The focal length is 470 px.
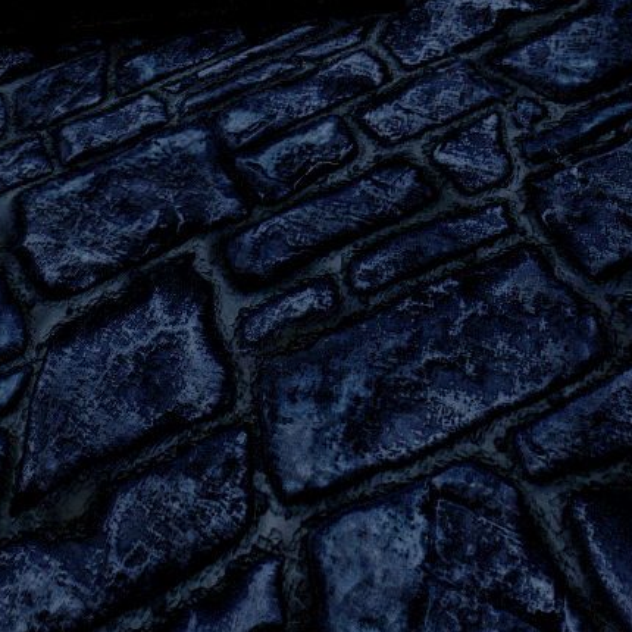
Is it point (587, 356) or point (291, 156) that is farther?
point (291, 156)

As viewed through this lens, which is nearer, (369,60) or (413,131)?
(413,131)

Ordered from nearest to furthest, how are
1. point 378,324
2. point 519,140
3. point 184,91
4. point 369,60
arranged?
point 378,324
point 519,140
point 369,60
point 184,91

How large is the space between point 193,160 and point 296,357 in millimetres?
1249

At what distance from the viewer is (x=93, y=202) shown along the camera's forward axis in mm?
2415

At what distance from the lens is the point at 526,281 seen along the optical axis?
1.72 metres

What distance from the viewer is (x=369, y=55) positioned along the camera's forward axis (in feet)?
8.09

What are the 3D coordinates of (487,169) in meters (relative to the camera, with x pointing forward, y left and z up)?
(1.97, -0.76, 0.65)

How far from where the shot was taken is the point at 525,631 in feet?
4.36

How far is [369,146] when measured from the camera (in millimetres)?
2175

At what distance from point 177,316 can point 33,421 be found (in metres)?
0.64

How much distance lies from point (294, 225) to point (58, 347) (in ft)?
3.62

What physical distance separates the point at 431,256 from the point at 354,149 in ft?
2.35

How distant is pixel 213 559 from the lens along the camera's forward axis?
1.59 metres

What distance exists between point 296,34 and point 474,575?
282 centimetres

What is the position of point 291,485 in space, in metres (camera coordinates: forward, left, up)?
(1.63, 0.07, -0.54)

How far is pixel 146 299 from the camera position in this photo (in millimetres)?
2080

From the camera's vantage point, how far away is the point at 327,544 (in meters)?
1.53

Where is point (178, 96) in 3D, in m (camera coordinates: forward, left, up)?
(2.65, 0.79, 1.28)

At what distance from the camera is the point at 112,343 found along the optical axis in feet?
6.64

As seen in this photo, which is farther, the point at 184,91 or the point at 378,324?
the point at 184,91

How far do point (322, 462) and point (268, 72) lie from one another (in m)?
2.13

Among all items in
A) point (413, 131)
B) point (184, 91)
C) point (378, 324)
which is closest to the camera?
point (378, 324)
